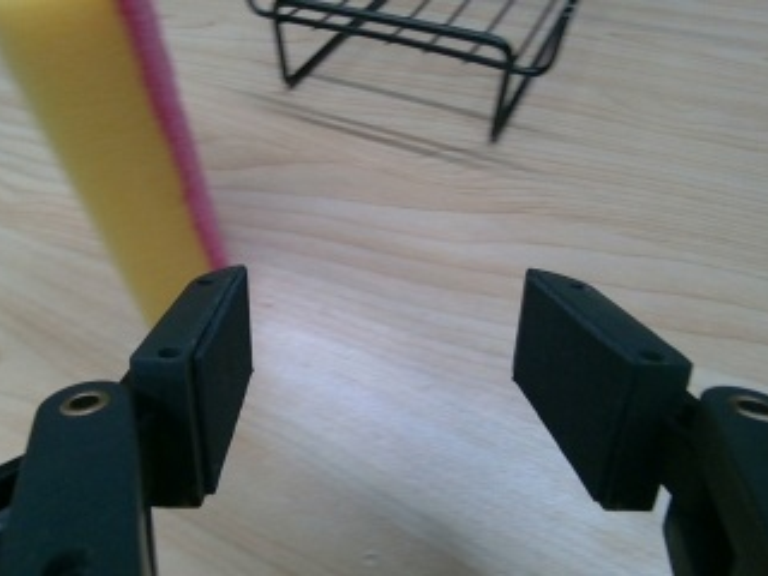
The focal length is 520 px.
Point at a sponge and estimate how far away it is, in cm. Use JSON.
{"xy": [80, 46], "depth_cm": 10.2}
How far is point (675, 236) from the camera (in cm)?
19.2
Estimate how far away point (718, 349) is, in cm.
16.3
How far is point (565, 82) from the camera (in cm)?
25.7
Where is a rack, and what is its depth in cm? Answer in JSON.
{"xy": [524, 34], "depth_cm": 29.1}
